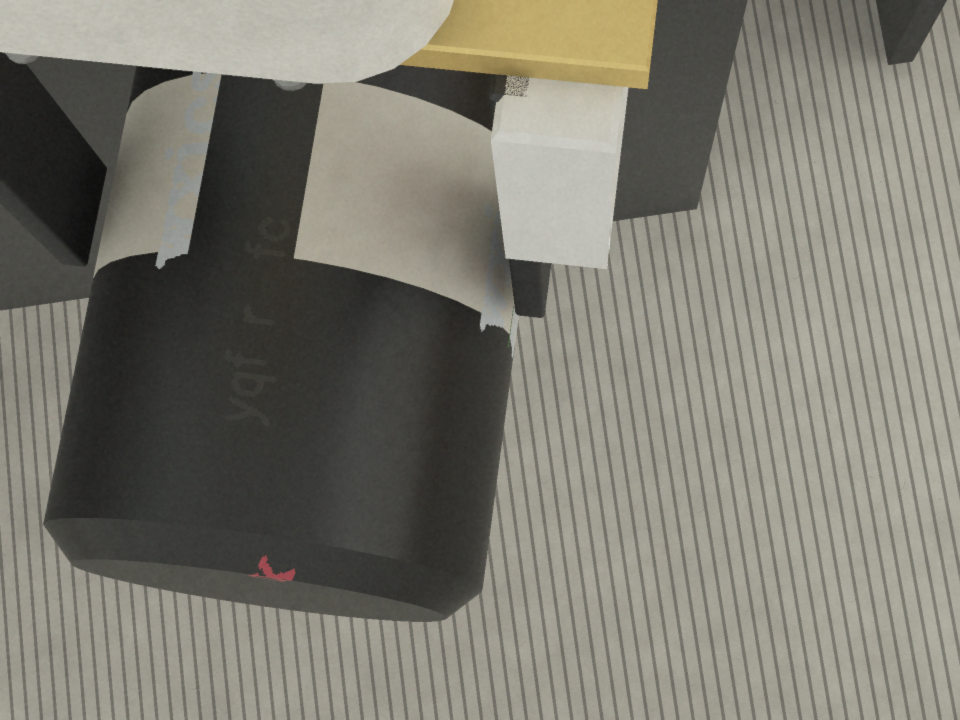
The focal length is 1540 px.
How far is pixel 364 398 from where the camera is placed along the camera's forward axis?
25.8cm

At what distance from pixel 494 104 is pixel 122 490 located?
102 mm

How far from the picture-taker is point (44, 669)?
3.940 ft

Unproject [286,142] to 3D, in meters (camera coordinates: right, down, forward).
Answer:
(-0.033, -0.037, 0.265)

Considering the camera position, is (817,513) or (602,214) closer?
(602,214)

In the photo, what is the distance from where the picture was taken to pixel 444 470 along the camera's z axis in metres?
0.266

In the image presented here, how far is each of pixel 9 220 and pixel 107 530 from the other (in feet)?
2.690

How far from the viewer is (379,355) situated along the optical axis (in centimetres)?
26.0

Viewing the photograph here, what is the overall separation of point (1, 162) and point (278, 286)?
0.048 metres

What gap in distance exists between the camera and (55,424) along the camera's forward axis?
1235mm

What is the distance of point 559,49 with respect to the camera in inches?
7.35

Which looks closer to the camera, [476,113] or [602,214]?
[602,214]

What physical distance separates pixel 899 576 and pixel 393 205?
97.8cm

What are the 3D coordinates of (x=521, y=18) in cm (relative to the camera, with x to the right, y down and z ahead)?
(0.5, -4.2, 18.8)

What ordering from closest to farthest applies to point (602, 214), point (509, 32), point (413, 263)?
point (509, 32)
point (602, 214)
point (413, 263)

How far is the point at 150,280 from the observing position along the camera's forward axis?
26.6 cm

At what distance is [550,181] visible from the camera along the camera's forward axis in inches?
7.97

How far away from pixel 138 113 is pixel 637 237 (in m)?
0.962

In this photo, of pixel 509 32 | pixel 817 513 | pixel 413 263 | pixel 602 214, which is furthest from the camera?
pixel 817 513

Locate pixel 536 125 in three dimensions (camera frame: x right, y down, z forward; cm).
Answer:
(0.7, -2.9, 19.1)

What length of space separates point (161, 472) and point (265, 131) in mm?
61

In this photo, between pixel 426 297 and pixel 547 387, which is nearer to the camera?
pixel 426 297

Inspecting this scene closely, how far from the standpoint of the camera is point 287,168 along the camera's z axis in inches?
10.38
